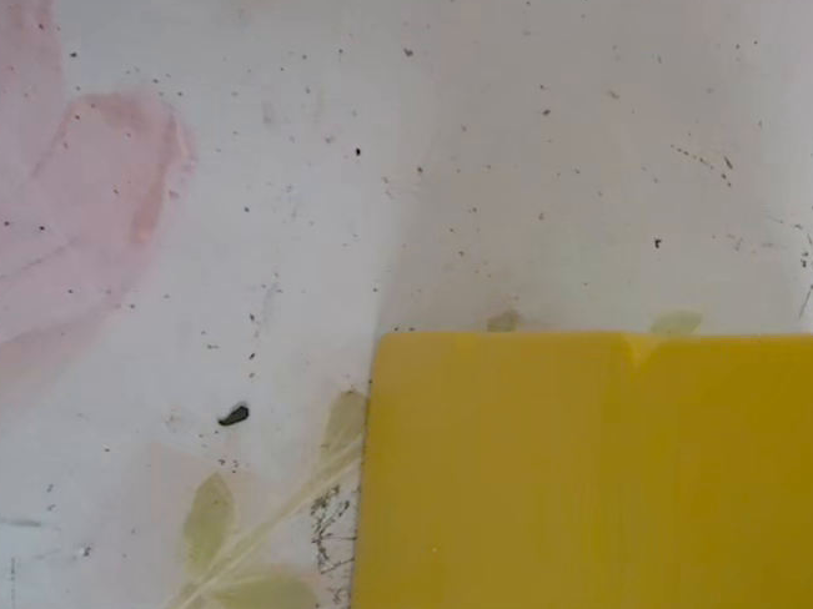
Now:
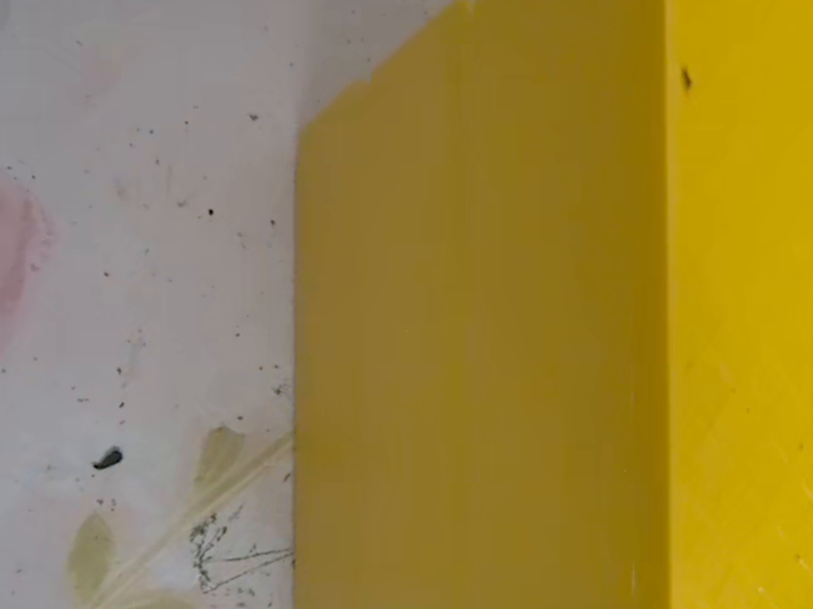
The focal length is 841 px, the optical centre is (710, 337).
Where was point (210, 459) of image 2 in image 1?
[338, 425]
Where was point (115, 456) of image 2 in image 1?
[241, 412]
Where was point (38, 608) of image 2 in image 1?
[148, 575]
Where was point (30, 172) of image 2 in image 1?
[177, 88]
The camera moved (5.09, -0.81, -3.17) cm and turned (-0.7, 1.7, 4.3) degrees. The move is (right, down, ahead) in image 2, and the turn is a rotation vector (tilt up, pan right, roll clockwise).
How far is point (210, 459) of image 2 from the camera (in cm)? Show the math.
In image 1: (338, 425)
Lens distortion: small
With the camera's turn undone = (338, 425) rotated by (0.7, -1.7, -4.3) degrees = (316, 445)
Parallax in x = 316 - 210 = 106 px
Pixels from centre = 316 - 710 = -394 px
Depth = (focal length × move right - pixels from centre × move ahead) / parallax = (841 × 5.09 - (-394) × (-3.17)) / 106 = (4280.69 - 1248.98) / 106 = 3031.71 / 106 = 28.6 cm
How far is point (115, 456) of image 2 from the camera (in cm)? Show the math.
In image 1: (241, 412)
Lens distortion: small
With the camera's turn undone = (241, 412) rotated by (0.7, -1.7, -4.3) degrees = (215, 439)
Parallax in x = 215 - 115 = 100 px
Pixels from centre = 215 - 710 = -495 px
Depth = (focal length × move right - pixels from centre × move ahead) / parallax = (841 × 5.09 - (-495) × (-3.17)) / 100 = (4280.69 - 1569.15) / 100 = 2711.54 / 100 = 27.1 cm
